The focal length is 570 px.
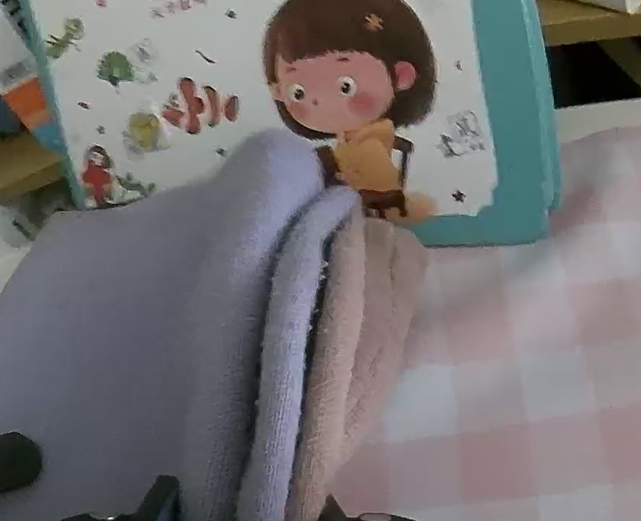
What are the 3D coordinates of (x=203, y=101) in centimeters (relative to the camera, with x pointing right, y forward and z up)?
(-5.1, 25.3, 7.3)

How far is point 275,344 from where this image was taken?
127mm

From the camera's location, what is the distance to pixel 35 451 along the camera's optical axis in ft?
0.48

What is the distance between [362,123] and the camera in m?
0.23

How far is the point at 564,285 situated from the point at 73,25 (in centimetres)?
25.3

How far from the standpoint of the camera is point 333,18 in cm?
22.2

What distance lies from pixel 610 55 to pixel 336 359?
0.40 m

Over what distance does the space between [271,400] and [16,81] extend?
293 mm

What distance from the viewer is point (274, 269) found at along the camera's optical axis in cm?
15.0

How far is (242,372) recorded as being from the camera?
12.5cm

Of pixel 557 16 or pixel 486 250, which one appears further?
pixel 557 16

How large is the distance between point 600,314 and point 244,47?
7.03 inches

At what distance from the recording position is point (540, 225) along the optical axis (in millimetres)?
226

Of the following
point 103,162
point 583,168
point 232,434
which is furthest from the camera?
point 103,162

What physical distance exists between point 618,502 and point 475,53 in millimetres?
167

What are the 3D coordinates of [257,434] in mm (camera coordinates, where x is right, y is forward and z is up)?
(-13, 115, -36)

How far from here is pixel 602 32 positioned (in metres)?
0.26

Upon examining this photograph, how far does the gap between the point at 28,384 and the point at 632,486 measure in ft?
0.65

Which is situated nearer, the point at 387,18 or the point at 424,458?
the point at 424,458

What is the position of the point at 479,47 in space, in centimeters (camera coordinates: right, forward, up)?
(6.4, 21.0, 8.4)

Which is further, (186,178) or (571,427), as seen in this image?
(186,178)

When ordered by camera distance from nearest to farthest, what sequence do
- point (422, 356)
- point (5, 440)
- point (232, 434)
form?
point (232, 434)
point (5, 440)
point (422, 356)

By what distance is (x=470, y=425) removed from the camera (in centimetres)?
19.1
